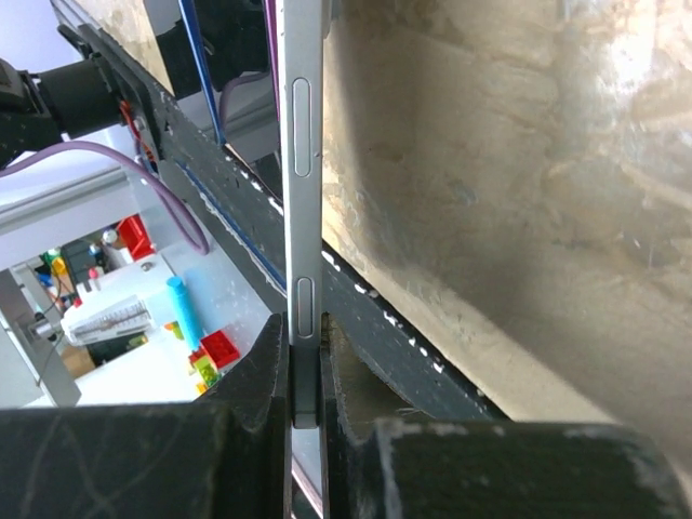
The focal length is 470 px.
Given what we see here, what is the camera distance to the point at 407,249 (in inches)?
6.35

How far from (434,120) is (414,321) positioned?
8.1cm

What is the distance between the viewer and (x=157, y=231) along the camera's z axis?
73.4 cm

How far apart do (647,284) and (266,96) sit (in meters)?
0.148

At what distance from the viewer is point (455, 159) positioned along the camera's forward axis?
123 millimetres

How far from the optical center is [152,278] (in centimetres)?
79.0

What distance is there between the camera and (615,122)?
8.6 cm

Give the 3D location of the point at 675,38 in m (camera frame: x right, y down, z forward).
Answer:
(0.049, -0.033, 0.073)

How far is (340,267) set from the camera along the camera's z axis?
0.682ft

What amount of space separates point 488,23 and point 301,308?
72 millimetres

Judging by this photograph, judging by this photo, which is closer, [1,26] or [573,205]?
[573,205]

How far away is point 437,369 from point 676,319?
9.1 centimetres

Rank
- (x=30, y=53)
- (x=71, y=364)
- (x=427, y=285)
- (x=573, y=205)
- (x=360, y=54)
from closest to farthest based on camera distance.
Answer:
(x=573, y=205), (x=360, y=54), (x=427, y=285), (x=30, y=53), (x=71, y=364)

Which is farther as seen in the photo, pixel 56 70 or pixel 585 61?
pixel 56 70

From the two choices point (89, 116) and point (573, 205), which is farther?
point (89, 116)

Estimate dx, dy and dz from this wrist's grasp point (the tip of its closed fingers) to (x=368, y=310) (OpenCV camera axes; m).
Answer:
(0.022, -0.006, 0.054)

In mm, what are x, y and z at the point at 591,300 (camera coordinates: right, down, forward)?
(54, 9, 108)

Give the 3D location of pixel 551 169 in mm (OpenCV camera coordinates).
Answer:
(43, -19, 101)

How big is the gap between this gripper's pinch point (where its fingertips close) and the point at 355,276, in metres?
0.061

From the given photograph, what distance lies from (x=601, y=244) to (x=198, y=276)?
531 millimetres

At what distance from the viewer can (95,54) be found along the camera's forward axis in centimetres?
41.9

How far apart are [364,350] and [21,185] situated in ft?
2.292

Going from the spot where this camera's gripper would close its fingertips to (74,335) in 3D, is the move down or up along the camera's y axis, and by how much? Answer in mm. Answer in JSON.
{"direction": "down", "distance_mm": 100}

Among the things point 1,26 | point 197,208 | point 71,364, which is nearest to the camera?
point 197,208

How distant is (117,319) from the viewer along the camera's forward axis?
0.774 meters

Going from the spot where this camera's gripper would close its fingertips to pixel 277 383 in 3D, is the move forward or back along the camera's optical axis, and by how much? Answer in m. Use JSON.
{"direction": "back", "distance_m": 0.059}

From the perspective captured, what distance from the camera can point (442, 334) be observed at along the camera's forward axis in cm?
16.7
